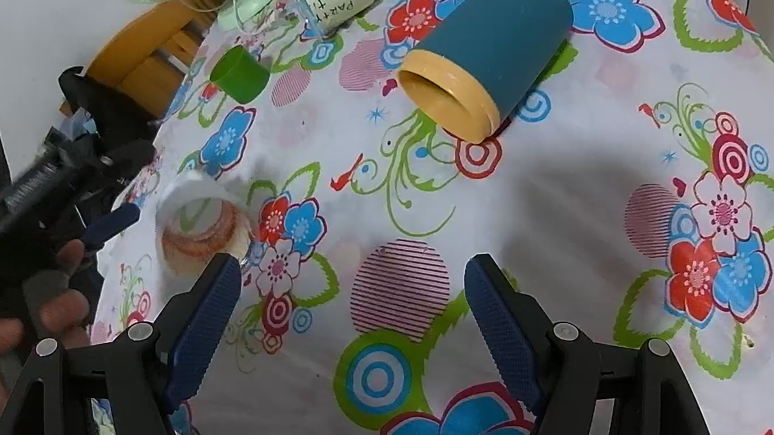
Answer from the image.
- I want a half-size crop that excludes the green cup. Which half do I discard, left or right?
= left
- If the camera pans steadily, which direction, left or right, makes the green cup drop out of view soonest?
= right
